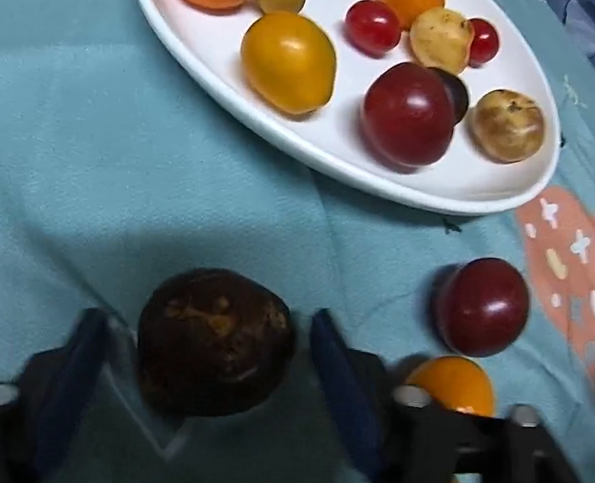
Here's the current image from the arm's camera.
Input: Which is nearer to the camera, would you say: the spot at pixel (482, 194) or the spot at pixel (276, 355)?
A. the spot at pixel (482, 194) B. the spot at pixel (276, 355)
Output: B
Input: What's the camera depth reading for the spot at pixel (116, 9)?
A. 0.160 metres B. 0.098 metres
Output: A
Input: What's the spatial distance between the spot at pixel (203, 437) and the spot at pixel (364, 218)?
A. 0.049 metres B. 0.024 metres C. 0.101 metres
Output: C
